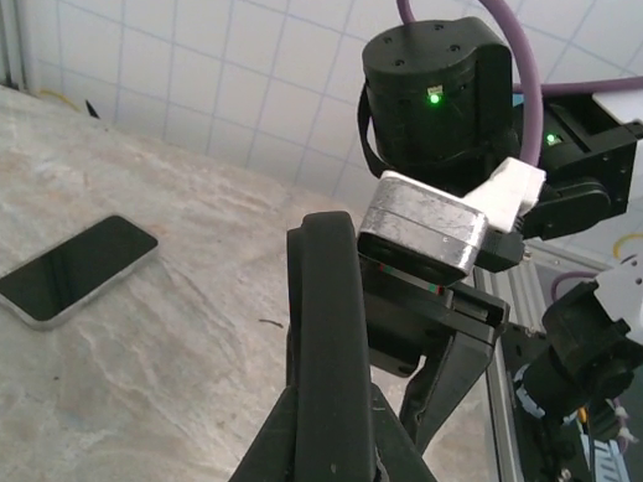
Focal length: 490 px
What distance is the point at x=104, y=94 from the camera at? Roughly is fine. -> 73 cm
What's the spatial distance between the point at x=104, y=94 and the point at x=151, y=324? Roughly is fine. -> 44 cm
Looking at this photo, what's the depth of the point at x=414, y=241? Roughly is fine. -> 17 cm
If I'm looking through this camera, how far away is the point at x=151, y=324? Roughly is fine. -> 46 cm
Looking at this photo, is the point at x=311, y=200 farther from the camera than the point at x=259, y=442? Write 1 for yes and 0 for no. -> 1
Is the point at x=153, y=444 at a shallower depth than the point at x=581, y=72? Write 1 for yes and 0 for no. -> 1
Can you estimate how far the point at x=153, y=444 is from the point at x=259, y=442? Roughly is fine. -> 36 cm
